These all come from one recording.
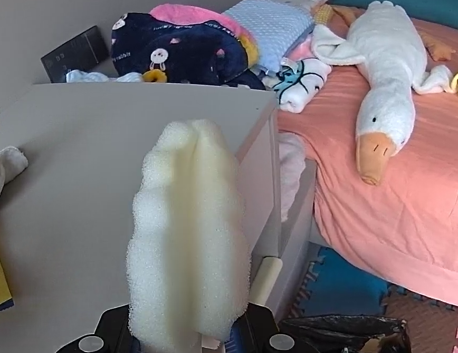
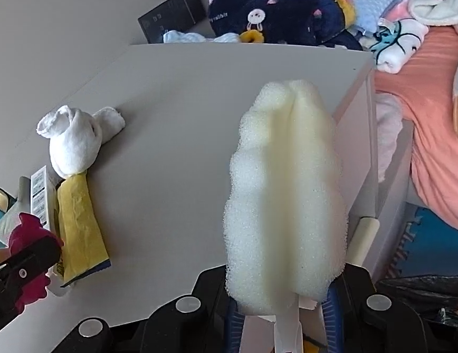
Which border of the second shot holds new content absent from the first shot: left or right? Left.
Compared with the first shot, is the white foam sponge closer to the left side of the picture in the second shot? No.
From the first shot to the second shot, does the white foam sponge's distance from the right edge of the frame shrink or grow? Shrink.
